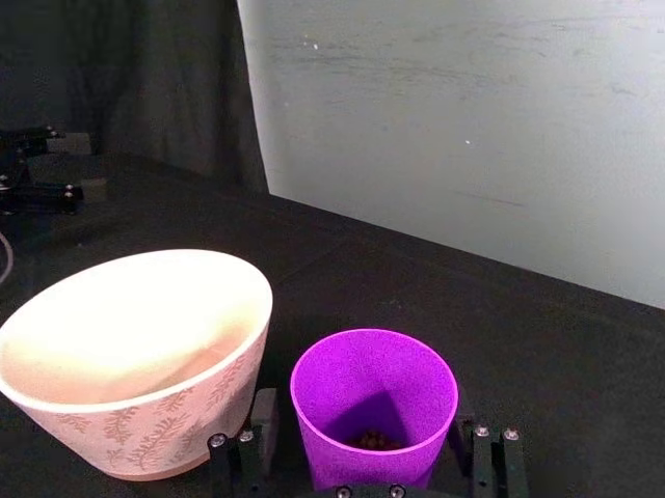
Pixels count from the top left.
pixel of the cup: (374, 392)
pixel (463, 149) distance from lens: 26.7 inches
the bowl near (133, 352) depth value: 10.5 inches
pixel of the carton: Carton not visible
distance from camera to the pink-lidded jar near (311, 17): Can't see any pink-lidded jar
